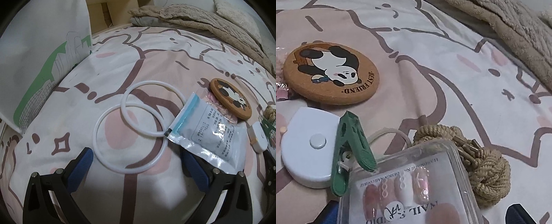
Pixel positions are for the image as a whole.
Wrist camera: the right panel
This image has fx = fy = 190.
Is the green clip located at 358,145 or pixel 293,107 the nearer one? green clip located at 358,145
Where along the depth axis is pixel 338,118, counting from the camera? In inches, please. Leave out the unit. 4.8
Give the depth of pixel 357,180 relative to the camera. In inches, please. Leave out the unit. 4.0
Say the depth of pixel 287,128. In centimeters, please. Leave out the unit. 10.3
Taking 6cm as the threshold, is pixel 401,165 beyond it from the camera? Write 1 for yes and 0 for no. 1
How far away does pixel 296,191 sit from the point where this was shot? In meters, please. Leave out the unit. 0.088
